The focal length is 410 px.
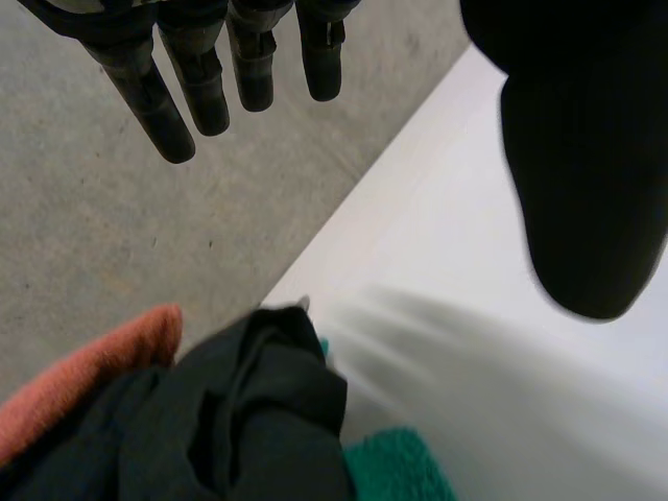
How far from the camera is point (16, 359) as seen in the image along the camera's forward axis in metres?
0.442

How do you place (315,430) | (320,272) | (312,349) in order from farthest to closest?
(320,272)
(312,349)
(315,430)

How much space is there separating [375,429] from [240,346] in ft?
0.296

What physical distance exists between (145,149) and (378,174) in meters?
0.290

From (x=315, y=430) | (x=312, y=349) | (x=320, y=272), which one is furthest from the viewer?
(x=320, y=272)

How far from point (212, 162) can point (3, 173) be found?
214 mm

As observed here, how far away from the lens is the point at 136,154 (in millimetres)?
474

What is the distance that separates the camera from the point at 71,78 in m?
0.444

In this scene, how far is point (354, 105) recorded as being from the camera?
22.84 inches

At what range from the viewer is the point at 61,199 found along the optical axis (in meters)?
0.448

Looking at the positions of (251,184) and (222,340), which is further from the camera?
(251,184)

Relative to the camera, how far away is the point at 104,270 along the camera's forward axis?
18.47 inches

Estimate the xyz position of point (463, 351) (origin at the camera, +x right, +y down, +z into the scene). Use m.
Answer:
(0.072, 0.054, 0.228)

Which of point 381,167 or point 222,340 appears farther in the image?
point 381,167

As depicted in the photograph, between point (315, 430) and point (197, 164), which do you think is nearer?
point (315, 430)

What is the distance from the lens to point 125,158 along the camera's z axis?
0.470m

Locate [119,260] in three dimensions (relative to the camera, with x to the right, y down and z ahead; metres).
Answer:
(-0.251, 0.008, 0.475)

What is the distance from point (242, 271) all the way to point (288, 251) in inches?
2.65

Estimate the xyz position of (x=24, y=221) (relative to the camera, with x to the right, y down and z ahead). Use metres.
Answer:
(-0.334, -0.035, 0.437)

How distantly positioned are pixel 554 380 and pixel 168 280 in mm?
437

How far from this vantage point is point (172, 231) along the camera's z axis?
495 millimetres

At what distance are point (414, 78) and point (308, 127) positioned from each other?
193 millimetres

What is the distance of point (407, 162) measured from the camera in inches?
20.05
